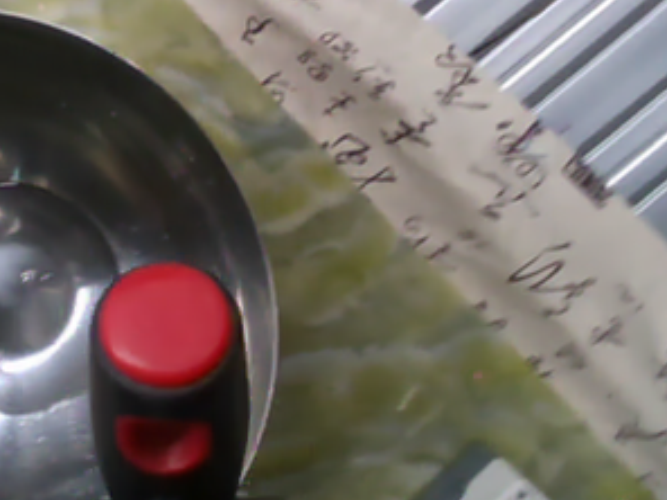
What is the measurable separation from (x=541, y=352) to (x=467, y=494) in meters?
0.096

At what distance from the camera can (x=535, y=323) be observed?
58.4cm

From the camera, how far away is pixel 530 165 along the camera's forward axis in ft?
1.915

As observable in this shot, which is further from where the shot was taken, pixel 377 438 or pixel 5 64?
pixel 377 438

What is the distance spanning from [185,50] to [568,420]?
299 millimetres

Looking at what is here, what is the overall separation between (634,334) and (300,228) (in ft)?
0.623

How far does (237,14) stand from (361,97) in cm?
8.2

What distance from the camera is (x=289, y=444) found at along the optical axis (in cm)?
58.1

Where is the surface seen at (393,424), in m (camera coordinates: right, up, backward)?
(0.033, -0.099, -0.588)

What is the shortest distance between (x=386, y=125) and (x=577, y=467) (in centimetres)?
22.3

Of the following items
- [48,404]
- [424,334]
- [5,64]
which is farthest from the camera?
[424,334]

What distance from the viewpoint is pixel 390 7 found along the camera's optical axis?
1.867ft

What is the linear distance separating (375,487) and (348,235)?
144 mm

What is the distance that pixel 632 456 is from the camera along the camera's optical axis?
0.605 m

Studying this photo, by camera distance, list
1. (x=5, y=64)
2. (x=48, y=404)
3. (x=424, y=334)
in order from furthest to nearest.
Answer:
(x=424, y=334) → (x=48, y=404) → (x=5, y=64)

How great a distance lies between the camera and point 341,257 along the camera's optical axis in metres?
0.577

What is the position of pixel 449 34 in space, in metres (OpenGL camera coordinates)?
(0.064, 0.120, -0.580)

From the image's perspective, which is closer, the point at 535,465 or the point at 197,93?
the point at 197,93

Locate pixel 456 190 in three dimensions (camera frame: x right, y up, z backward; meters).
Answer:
(0.065, 0.032, -0.561)

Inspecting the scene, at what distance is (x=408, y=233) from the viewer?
1.906 feet

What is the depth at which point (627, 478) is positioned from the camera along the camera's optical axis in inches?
23.90

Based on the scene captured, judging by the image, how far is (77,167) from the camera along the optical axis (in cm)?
50.2

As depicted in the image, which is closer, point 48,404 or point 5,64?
point 5,64
